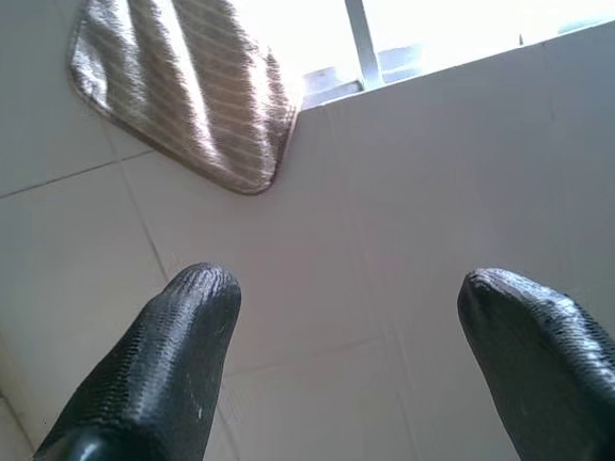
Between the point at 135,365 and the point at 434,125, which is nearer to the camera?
the point at 135,365

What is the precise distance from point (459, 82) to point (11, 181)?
15.98 inches

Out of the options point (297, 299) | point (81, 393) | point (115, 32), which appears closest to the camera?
point (81, 393)

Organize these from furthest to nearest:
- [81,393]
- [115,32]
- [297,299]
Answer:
[297,299], [115,32], [81,393]

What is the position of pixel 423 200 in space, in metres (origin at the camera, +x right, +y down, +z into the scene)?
(0.104, -0.027, 0.385)

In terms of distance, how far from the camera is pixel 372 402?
1.434 ft

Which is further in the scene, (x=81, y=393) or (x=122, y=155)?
(x=122, y=155)

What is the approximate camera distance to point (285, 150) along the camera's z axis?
374mm

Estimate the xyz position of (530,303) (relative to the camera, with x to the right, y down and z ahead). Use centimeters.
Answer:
(4.0, 1.3, 7.6)

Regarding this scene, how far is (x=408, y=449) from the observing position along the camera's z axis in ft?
1.471

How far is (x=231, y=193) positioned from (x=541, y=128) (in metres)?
0.275

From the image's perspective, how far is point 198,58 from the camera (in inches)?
14.77

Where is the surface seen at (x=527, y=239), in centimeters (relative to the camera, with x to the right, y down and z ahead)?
(20.1, 0.8, 38.7)

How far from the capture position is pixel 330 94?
1.433ft

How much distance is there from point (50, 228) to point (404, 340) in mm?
351

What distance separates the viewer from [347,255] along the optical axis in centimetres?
40.2

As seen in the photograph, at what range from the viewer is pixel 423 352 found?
421 millimetres

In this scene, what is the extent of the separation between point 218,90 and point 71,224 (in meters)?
0.187

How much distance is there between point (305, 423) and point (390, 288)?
17.0cm

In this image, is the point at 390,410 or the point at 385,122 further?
the point at 390,410

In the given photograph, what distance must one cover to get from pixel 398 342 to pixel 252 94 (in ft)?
0.875

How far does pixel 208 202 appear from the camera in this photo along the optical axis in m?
0.395

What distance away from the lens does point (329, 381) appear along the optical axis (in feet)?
1.424
